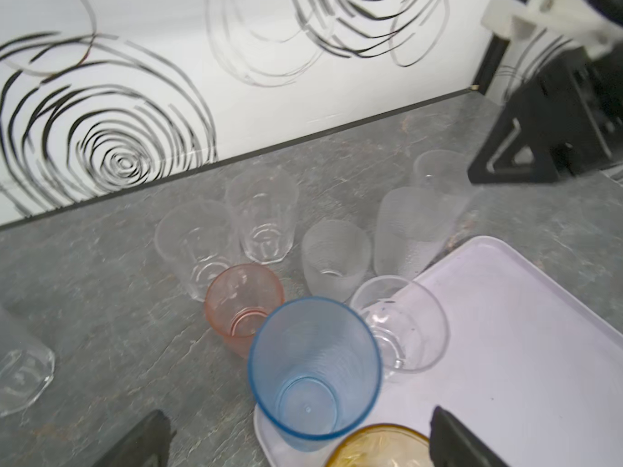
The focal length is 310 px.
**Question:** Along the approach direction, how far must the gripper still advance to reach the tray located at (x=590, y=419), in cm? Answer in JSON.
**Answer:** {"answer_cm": 13.4}

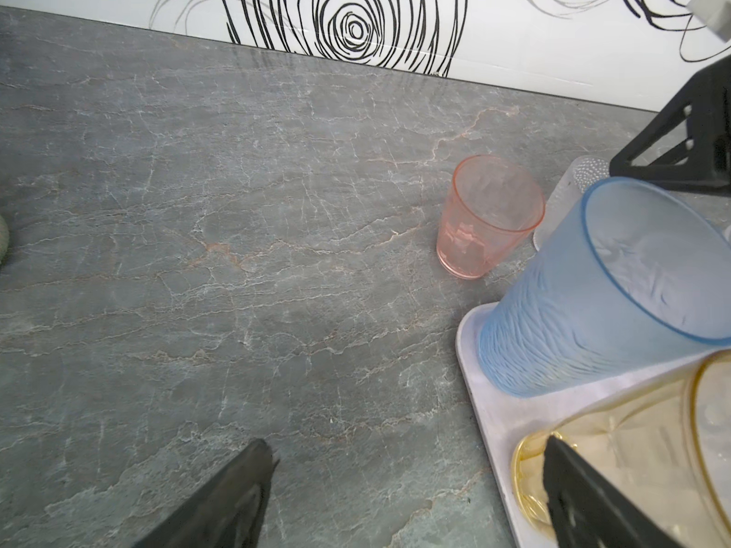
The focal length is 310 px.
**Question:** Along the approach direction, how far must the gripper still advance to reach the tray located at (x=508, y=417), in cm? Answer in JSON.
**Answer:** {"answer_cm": 9.9}

